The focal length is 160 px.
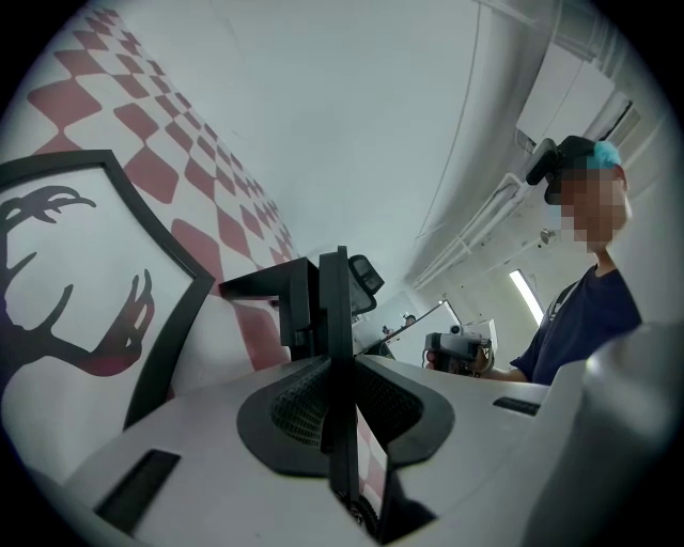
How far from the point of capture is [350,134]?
59.2 centimetres

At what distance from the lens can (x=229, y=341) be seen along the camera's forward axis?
11.2 centimetres

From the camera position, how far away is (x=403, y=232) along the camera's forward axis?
71.72 inches

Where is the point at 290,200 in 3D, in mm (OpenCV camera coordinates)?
(-252, -373, 755)

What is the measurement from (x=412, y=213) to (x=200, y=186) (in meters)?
1.72

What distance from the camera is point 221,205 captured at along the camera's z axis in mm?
222

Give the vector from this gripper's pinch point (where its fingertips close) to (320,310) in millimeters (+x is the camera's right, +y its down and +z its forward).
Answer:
(-22, -28, 0)

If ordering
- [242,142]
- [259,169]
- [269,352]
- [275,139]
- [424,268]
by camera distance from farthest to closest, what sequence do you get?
[424,268] > [259,169] > [275,139] > [242,142] > [269,352]

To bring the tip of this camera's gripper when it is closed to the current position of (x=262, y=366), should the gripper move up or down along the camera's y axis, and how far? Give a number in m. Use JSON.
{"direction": "down", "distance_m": 0.033}

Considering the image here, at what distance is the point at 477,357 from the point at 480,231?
2.28m

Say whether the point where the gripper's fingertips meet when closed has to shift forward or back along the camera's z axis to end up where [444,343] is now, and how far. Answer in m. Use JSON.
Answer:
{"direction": "forward", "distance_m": 0.087}

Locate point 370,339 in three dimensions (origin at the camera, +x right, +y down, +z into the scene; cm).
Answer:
(86.6, 188.0, 443.1)

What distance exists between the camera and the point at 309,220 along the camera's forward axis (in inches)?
37.46

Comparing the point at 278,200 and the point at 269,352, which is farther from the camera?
the point at 278,200

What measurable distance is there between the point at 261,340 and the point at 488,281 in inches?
165.42

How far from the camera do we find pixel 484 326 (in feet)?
0.76

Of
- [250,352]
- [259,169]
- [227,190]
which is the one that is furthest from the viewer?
[259,169]

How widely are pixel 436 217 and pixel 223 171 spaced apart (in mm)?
2324

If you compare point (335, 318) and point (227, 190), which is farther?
point (227, 190)

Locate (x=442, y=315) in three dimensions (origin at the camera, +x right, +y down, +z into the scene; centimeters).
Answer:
(114.3, 46.4, 159.6)

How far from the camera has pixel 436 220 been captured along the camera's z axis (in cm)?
202.1

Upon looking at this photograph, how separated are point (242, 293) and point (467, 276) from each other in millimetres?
4565

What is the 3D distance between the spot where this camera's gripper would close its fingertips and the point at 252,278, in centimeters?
9.5

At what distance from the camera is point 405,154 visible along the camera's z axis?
2.716 ft

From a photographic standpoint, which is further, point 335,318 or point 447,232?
point 447,232

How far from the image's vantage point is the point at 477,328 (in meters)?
0.24

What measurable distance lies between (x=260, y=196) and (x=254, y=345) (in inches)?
21.70
